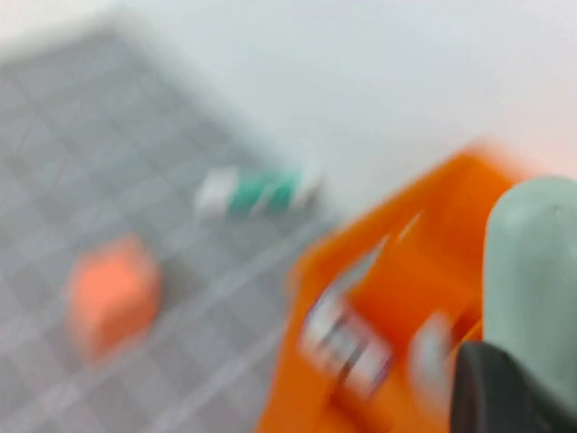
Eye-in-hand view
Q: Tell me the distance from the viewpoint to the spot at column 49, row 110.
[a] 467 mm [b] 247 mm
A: [a] 467 mm
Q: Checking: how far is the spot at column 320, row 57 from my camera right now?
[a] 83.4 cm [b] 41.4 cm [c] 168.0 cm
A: [b] 41.4 cm
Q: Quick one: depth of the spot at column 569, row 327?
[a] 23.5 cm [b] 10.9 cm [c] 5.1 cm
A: [b] 10.9 cm
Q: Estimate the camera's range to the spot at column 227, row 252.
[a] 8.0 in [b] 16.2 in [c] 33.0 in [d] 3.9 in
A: [b] 16.2 in
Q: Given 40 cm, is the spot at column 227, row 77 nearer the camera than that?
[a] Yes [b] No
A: [b] No
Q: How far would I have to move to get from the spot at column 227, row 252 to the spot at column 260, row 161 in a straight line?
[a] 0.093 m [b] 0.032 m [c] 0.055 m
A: [a] 0.093 m
